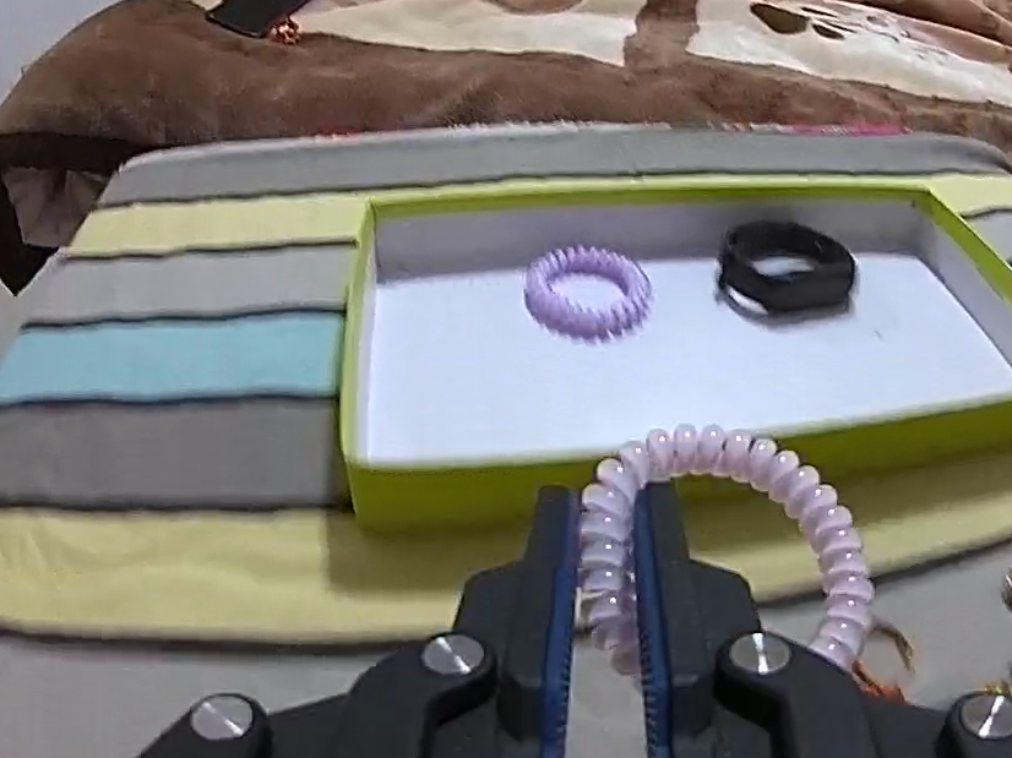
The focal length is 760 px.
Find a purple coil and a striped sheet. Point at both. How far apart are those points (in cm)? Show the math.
Purple coil: pixel (553, 307), depth ≈ 30.0 cm
Striped sheet: pixel (91, 590), depth ≈ 18.2 cm
Gap across the image ≈ 16.4 cm
Depth gap = 30.0 − 18.2 = 11.8 cm
Distance = √(gap across the image² + depth gap²) = √(16.4² + 11.8²) = 20.2 cm
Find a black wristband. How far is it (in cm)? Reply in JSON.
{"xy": [826, 285], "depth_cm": 31.7}
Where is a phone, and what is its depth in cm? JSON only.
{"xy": [254, 10], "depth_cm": 74.7}
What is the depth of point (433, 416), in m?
0.258
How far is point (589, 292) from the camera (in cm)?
32.0
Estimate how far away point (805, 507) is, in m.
0.133
